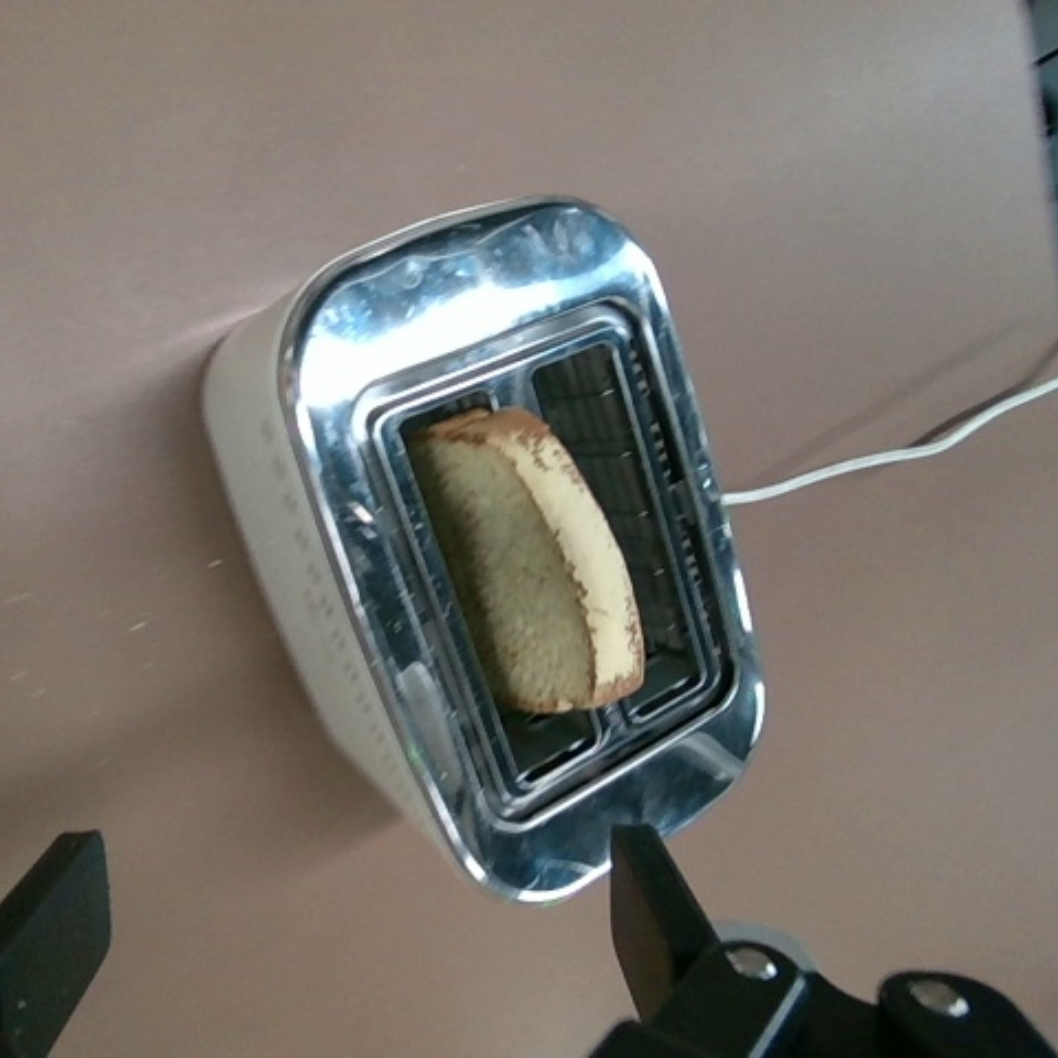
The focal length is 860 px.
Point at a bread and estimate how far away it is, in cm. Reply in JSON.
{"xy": [541, 585], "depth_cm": 26.8}
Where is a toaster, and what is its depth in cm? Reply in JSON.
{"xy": [527, 303], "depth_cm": 28.9}
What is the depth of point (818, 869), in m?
0.625
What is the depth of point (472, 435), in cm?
27.0
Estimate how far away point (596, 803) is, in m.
0.321
